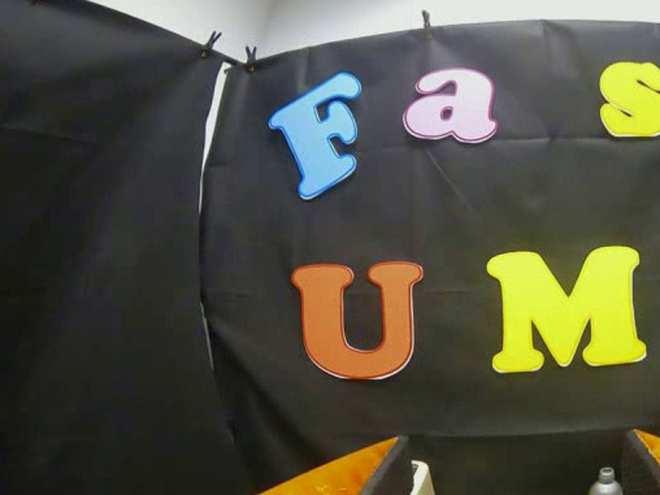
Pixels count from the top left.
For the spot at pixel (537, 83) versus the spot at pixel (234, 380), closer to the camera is the spot at pixel (537, 83).
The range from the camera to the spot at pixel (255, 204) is 103 cm.
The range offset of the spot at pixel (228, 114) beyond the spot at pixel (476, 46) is 23 cm.
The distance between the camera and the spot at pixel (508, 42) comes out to 86 cm.
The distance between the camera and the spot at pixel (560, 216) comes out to 76 cm.
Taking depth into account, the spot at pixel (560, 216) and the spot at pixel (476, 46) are 55 cm apart.
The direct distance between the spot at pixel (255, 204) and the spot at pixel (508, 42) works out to 77 cm.
